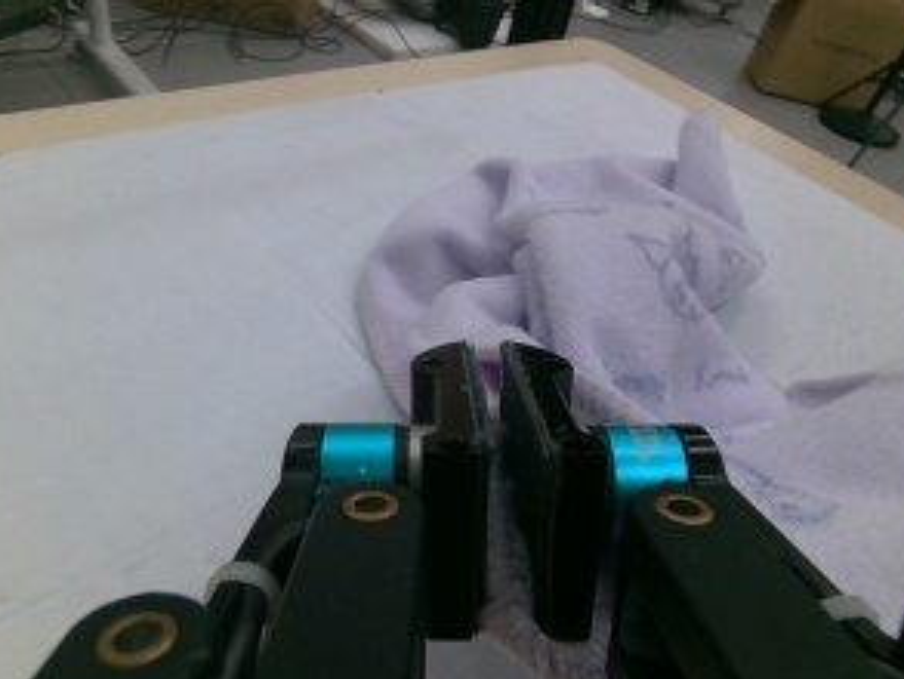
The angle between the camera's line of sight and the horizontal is 41°.
